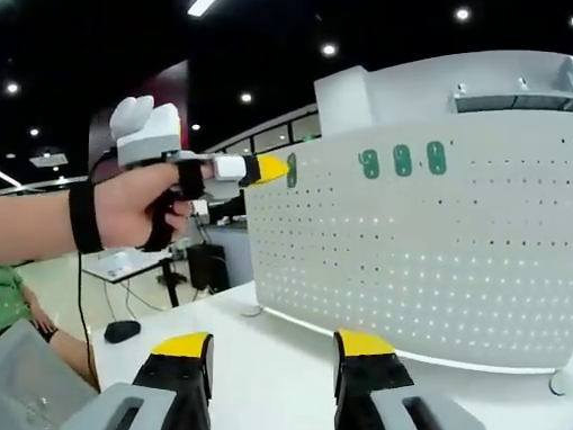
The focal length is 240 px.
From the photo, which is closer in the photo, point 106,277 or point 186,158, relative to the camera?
point 186,158

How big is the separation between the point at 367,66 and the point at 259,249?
9.810 ft

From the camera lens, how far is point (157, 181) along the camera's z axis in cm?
18.6

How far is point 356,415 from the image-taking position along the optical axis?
0.050m

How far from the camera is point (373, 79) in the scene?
2535 mm

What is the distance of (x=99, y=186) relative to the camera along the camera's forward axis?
0.509 feet

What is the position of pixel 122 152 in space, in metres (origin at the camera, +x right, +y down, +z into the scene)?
(-0.155, -0.062, 0.182)

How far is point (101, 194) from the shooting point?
0.502 feet

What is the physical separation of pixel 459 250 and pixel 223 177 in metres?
0.307

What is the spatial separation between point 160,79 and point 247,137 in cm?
453.2

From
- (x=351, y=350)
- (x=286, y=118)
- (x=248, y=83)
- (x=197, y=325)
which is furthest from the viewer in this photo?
(x=286, y=118)

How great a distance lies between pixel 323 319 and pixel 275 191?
0.277m

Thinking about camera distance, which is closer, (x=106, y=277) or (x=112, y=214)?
(x=112, y=214)

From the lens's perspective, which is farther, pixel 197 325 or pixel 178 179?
pixel 197 325

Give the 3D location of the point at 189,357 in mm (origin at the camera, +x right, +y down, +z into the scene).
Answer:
(-36, 54, 73)

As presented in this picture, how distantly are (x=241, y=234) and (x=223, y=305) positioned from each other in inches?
74.51

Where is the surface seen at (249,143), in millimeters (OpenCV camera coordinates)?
(-792, -1557, 4958)

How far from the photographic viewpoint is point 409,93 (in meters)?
2.260

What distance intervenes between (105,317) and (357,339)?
8.948 ft

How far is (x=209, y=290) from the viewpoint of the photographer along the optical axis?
253.6cm

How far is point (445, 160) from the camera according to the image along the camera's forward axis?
259 millimetres

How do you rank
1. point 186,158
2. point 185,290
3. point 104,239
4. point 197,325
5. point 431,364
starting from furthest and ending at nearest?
point 185,290 > point 197,325 > point 431,364 > point 186,158 > point 104,239

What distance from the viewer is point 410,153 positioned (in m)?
0.293
